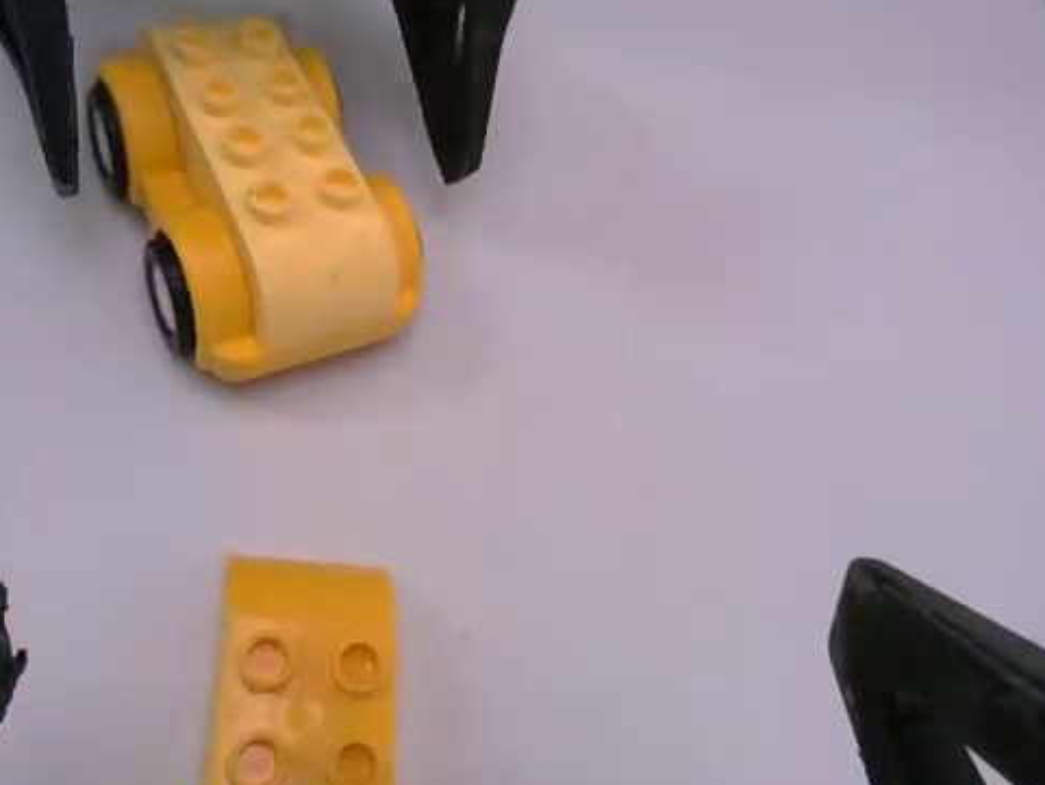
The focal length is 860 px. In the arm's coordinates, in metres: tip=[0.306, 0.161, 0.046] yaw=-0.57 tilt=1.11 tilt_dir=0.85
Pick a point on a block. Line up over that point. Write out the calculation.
Block: pixel (298, 683)
Where the gripper would land: (314, 719)
Gap right in the picture ≈ -0.003 m
Gap up in the picture ≈ 0.005 m
Picture right, in the arm's axes = (cos(yaw), sin(yaw)) = (cos(-0.57), sin(-0.57)) = (0.842, -0.540)
Picture up, in the arm's axes = (-sin(yaw), cos(yaw)) = (0.540, 0.842)
Move = gap right · picture right + gap up · picture up = -0.003 · (0.842, -0.540) + 0.005 · (0.540, 0.842) = (0.000, 0.006) m
New position = tip + move = (0.306, 0.161) + (0.000, 0.006) = (0.306, 0.167) m
Length of the move = √(0.000² + 0.006²) = 0.006 m
Lined up to begin with (within 0.02 m)? 0.006 < 0.02, so yes
